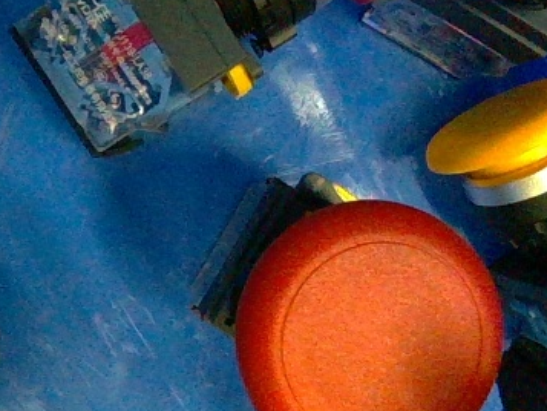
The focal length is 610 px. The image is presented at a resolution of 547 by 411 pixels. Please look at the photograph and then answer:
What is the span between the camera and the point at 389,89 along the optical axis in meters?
0.16

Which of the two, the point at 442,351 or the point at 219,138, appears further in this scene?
the point at 219,138

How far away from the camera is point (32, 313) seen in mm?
141

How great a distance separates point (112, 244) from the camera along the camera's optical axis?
145 mm

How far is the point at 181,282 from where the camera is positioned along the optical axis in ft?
0.49

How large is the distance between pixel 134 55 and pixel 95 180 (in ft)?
0.12

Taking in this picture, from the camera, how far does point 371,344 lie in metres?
0.08

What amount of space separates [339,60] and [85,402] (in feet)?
0.35

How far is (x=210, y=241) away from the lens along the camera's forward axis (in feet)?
0.49

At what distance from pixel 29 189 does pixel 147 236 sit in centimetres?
3.1

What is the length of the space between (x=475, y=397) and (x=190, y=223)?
8.2 cm

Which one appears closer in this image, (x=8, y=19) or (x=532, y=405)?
(x=532, y=405)

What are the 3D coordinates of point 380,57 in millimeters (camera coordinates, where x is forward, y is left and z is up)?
(159, -27, 37)

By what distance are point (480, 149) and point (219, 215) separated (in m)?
0.06

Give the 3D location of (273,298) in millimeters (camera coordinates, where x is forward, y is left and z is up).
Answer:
(81, 0, -12)

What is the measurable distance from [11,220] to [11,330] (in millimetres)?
27

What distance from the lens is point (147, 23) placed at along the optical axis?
119 millimetres

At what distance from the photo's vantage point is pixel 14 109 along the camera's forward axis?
0.460 ft

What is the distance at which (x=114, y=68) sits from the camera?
4.66 inches

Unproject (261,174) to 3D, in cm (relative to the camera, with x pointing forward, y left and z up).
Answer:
(15.4, 0.3, 0.8)

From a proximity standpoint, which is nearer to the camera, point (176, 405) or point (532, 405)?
point (532, 405)
